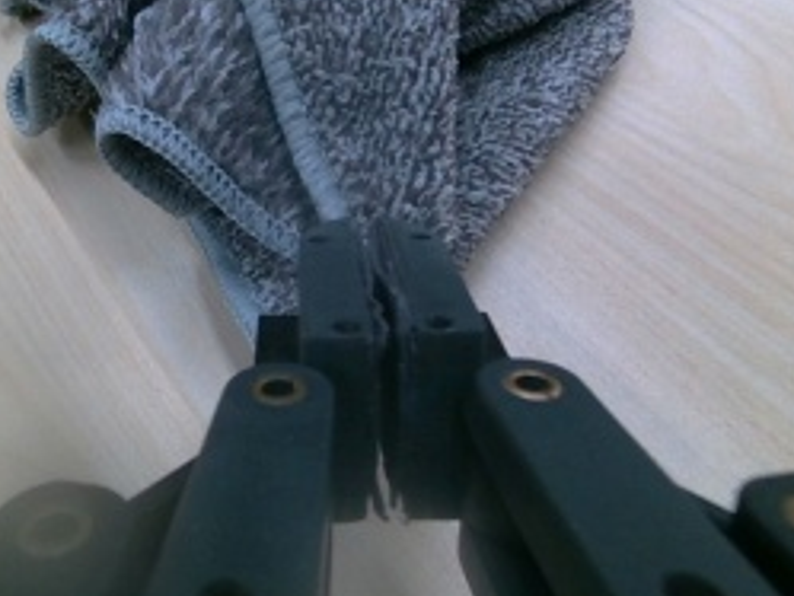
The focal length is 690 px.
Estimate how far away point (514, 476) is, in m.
0.061
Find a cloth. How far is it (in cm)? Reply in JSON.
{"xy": [333, 20], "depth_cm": 11.6}
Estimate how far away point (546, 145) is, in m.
0.143
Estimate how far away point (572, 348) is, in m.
0.127
